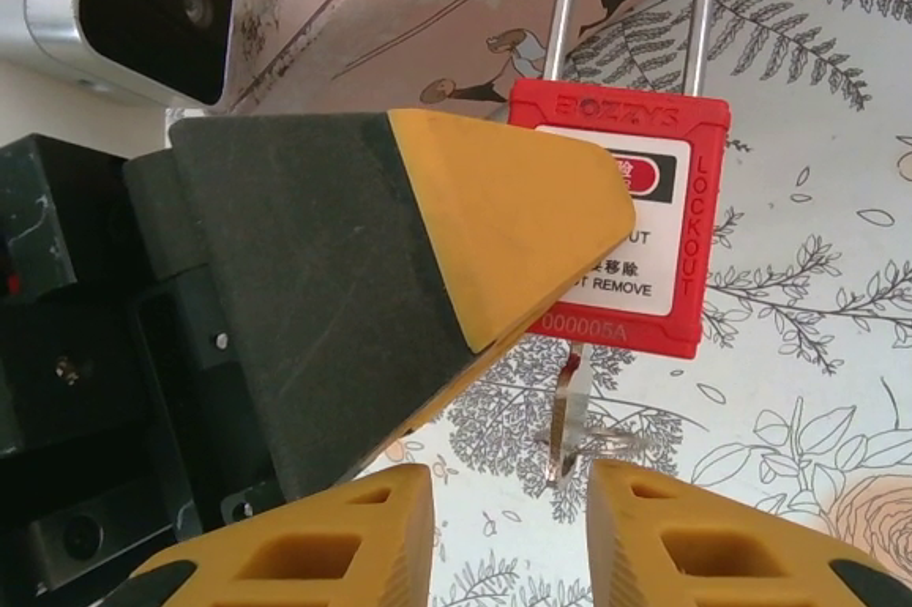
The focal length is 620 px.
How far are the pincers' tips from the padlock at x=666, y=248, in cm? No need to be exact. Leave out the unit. 5
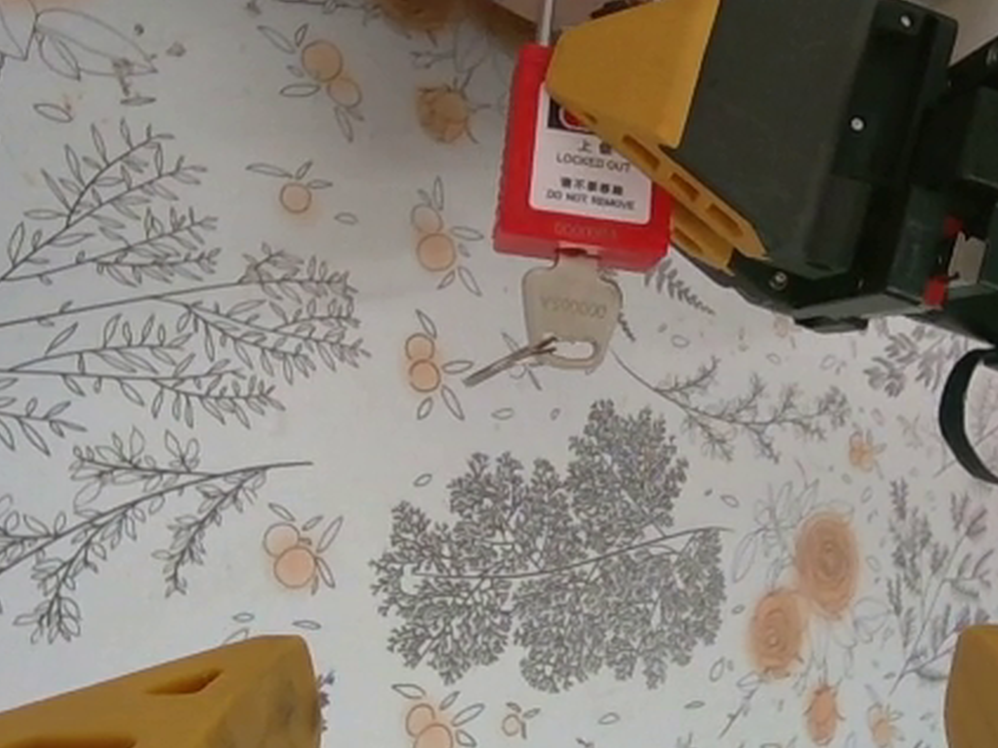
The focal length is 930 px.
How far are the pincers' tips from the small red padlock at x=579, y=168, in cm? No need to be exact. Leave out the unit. 13
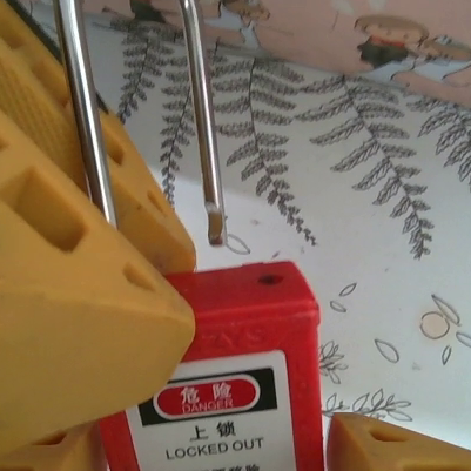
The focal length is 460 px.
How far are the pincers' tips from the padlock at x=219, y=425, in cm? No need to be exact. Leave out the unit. 2
